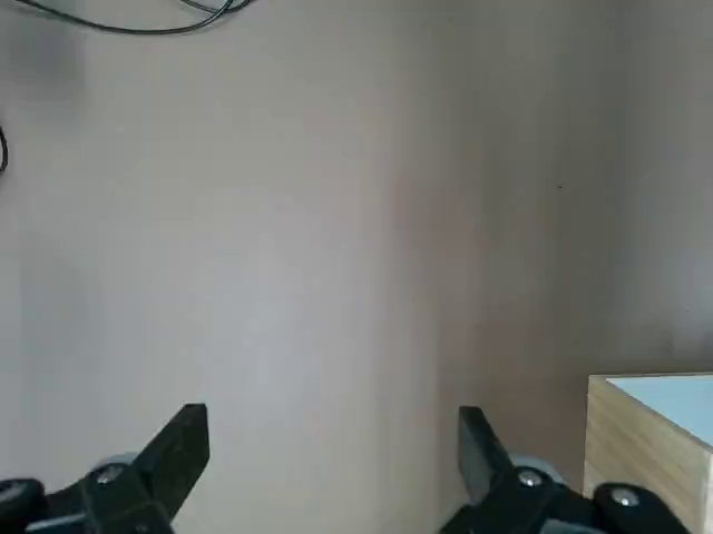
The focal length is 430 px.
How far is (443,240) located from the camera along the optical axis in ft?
1.904

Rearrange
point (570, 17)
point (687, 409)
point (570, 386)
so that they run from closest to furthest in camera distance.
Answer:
point (687, 409), point (570, 17), point (570, 386)

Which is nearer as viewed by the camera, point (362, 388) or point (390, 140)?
point (390, 140)

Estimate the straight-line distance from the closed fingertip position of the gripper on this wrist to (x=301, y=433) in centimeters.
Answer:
49.6

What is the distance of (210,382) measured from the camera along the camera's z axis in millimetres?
603

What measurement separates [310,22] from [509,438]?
626 millimetres

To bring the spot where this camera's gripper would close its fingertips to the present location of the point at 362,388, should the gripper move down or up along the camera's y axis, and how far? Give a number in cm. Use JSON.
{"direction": "down", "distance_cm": 11.2}

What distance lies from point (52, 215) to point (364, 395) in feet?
1.599

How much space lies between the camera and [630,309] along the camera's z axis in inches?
23.41

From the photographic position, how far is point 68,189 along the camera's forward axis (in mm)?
568

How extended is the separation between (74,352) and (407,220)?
0.495m

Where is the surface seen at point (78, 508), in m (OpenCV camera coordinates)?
(-0.057, 0.049, 0.088)

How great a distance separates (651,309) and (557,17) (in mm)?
410

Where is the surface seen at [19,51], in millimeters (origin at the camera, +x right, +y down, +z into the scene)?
(-430, -282, 546)

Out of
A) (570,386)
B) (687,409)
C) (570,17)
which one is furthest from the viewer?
(570,386)

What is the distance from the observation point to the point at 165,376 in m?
0.601

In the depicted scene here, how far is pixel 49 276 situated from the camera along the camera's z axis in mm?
582

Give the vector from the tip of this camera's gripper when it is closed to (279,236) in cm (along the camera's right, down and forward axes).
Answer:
(-9.8, -10.0, 42.2)

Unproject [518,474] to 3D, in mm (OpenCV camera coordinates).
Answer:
(36, 46, 97)

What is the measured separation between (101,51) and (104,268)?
11.02 inches

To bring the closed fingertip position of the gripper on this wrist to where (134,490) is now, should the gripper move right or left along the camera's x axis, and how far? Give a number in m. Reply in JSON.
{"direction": "left", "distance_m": 0.040}

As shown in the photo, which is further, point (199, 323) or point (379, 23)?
point (199, 323)

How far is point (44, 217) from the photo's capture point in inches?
22.53

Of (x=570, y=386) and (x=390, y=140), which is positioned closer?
(x=390, y=140)

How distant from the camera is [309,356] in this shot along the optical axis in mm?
599

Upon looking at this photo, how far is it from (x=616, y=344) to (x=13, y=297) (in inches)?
32.89

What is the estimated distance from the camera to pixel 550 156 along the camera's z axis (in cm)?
56.7
